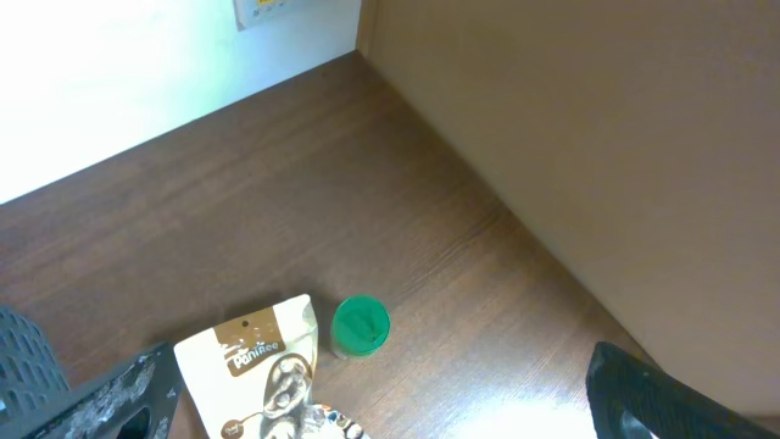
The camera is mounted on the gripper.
fingertip-to-green-lidded jar distance	14 in
